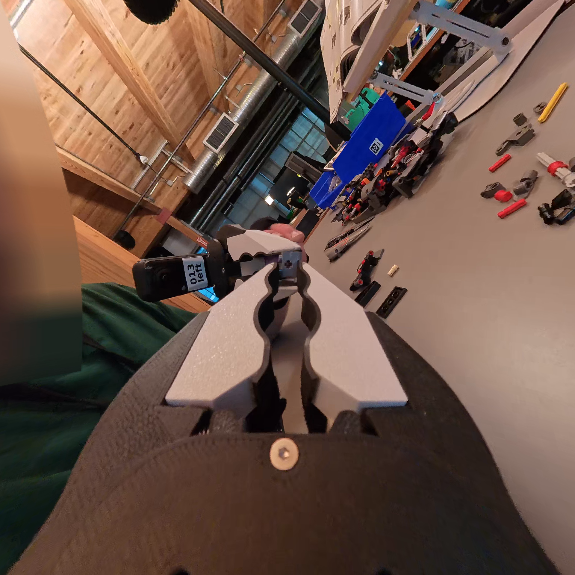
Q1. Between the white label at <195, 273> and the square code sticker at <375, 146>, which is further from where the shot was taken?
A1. square code sticker

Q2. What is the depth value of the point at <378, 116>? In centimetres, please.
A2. 67.6

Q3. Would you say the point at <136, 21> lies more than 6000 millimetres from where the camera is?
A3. No

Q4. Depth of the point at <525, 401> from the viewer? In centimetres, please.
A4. 10.1

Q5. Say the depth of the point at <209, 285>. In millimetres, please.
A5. 308

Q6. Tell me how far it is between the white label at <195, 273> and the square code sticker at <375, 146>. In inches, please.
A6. 25.9

